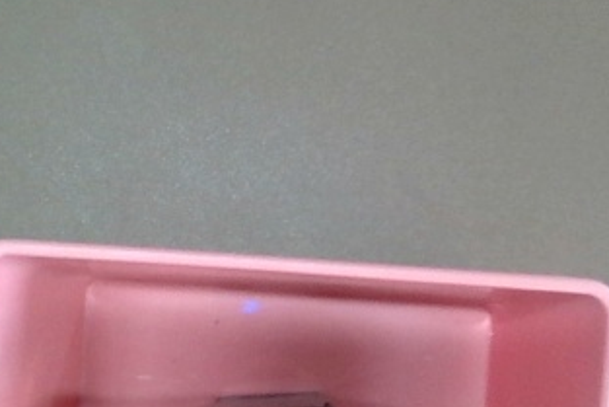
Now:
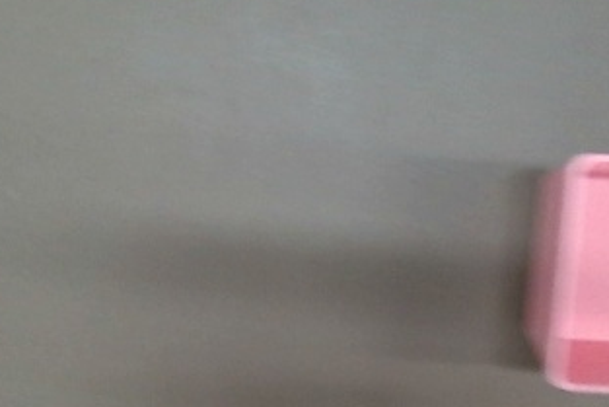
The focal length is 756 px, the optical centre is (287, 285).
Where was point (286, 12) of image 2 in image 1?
out of view
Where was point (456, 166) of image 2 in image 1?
out of view
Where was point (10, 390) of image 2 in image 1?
out of view
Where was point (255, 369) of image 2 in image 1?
out of view
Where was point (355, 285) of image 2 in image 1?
out of view
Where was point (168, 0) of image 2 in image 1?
out of view
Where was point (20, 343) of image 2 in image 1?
out of view
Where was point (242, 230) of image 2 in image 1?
out of view
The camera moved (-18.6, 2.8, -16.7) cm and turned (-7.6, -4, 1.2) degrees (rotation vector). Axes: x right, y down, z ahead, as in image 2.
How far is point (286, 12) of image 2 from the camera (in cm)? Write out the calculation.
In image 1: out of view, so can't triangulate
Estimated depth ≈ 39.4 cm
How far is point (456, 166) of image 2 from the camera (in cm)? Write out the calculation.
In image 1: out of view, so can't triangulate
Estimated depth ≈ 40.3 cm
